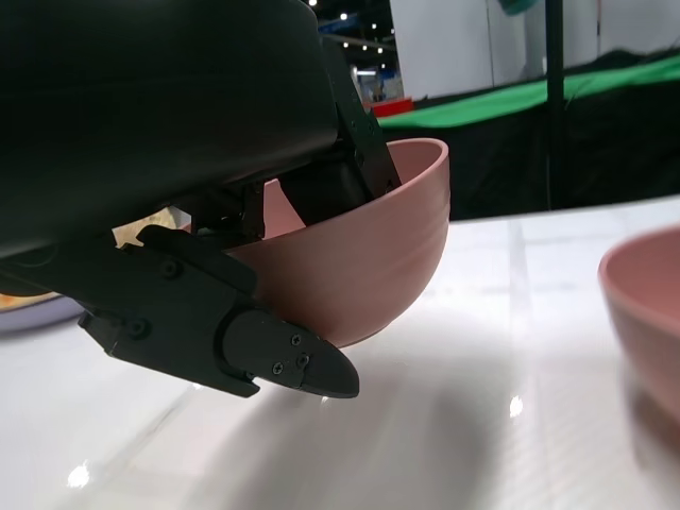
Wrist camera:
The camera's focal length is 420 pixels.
**Taking 6 centimetres as the threshold, is the pink bowl at pixel [367, 260] beyond it from the camera?**
Yes

**I'd like to know the distance between the white table at pixel [446, 426] and the pink bowl at pixel [367, 260]. In centimetres, please. Digits only.**
9.3

**I need to know which of the spot at pixel [338, 281] and the white table at pixel [446, 426] is farther from the camera.**
white table at pixel [446, 426]

